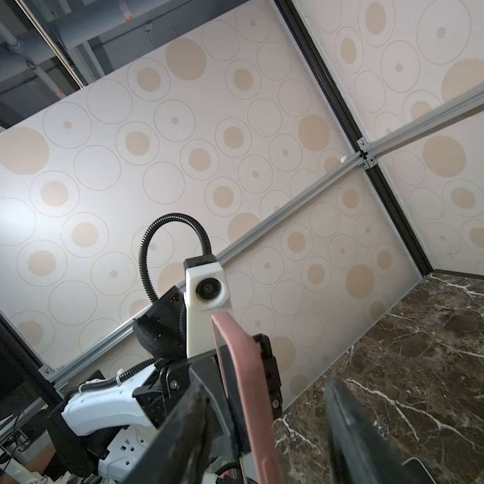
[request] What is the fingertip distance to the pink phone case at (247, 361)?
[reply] 0.023 meters
